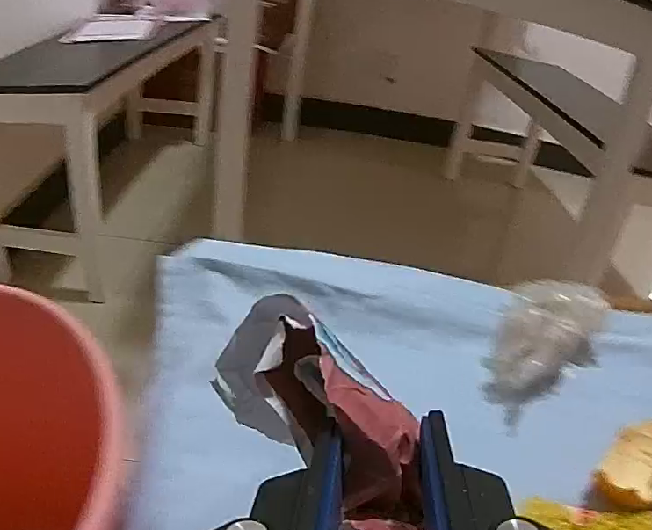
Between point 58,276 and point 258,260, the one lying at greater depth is point 58,276.
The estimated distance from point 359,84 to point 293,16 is 38.4cm.
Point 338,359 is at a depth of 12.2cm.
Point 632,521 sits 21.1cm from the camera.
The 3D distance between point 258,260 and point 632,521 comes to 26.6cm.
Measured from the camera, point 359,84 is 189.1cm away.
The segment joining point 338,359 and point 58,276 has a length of 114.2cm.
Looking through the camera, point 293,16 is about 162.1cm away.
